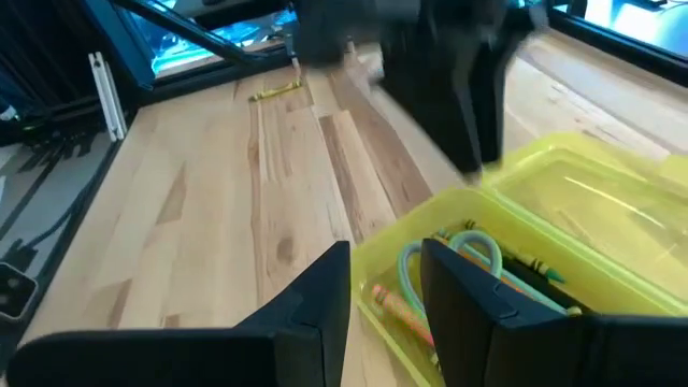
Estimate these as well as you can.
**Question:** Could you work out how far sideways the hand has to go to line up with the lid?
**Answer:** right: 8.5 inches

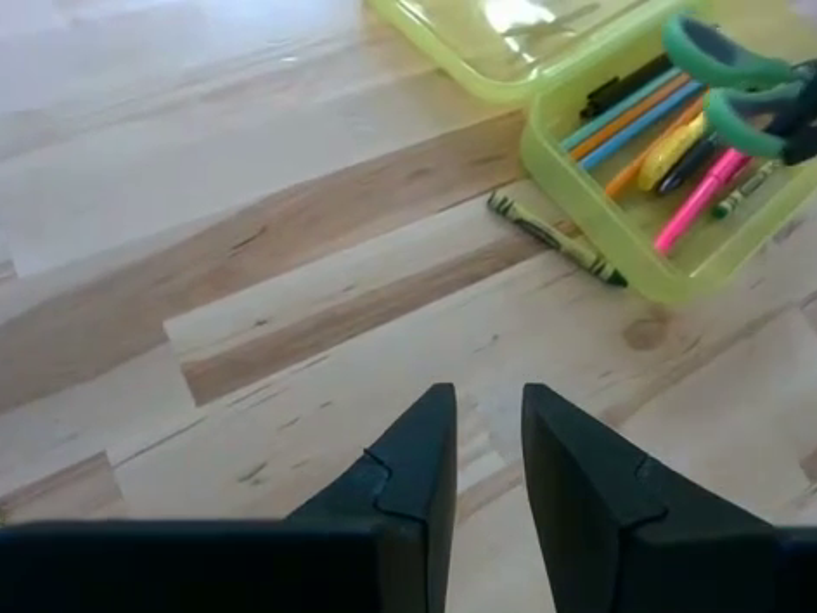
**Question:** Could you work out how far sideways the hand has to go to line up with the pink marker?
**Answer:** right: 6.3 inches

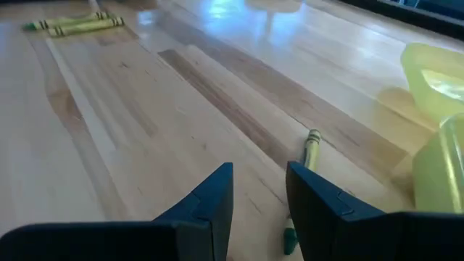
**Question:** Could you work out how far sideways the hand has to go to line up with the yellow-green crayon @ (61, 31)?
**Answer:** left: 8.1 inches

